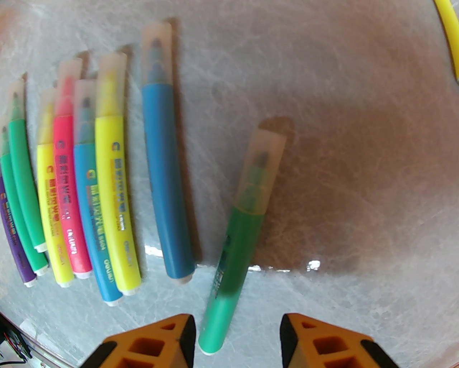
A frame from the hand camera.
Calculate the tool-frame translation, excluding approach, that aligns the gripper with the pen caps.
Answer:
Left: 4.0 cm / up: 10.5 cm.
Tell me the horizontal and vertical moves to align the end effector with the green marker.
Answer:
Left: 0.1 cm / up: 1.2 cm.
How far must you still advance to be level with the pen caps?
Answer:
6.9 cm.
